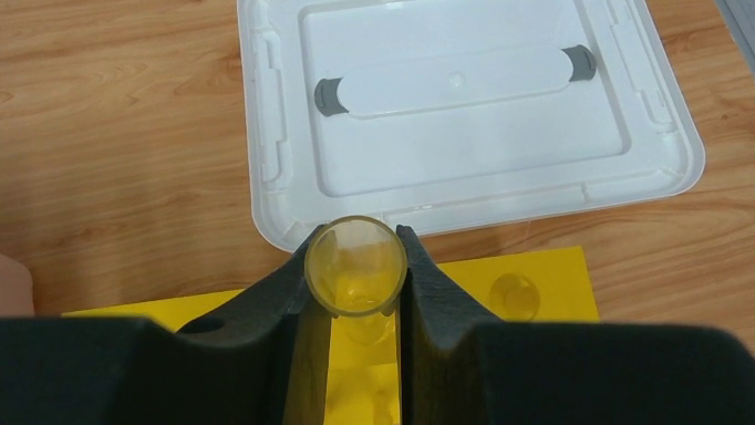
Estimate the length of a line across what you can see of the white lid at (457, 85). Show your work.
Physical size ≈ 29.7 cm
Endpoints: (246, 111), (667, 61)
Size in the image = √((667 - 246)² + (111 - 61)²) = 424 px
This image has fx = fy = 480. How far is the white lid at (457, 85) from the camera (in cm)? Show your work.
Depth = focal length × physical size / size in the image = 480 × 29.7 / 424 = 33.6 cm
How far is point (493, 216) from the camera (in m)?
0.307
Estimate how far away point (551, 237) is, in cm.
30.6
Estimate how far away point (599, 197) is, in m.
0.311
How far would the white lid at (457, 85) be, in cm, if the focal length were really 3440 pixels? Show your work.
Depth = focal length × physical size / size in the image = 3440 × 29.7 / 424 = 241.0 cm
